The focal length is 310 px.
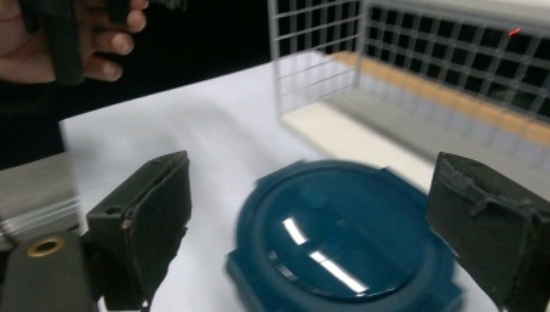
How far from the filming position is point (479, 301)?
235 mm

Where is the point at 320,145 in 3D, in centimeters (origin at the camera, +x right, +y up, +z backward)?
(5.7, 1.3, -38.4)

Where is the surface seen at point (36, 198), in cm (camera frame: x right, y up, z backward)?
(-98.2, -17.4, -127.9)

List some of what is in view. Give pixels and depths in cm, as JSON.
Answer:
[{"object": "round food container", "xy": [343, 245], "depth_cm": 20.1}]

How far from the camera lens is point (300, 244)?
20.3 centimetres

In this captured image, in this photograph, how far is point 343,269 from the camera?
187mm

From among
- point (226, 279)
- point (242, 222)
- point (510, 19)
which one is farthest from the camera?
point (226, 279)

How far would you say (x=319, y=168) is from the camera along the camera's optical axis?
0.26 m

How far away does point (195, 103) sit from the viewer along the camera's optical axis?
513 mm

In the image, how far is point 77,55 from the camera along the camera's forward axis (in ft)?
0.90

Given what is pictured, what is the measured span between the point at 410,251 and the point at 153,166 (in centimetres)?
17.3

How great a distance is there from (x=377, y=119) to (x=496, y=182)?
36.3 cm

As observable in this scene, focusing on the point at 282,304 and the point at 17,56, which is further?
the point at 17,56

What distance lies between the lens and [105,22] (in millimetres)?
276

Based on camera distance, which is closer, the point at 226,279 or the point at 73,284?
the point at 73,284

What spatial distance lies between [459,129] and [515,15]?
0.853 ft

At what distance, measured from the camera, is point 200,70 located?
3.428ft

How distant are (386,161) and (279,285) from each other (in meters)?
0.22
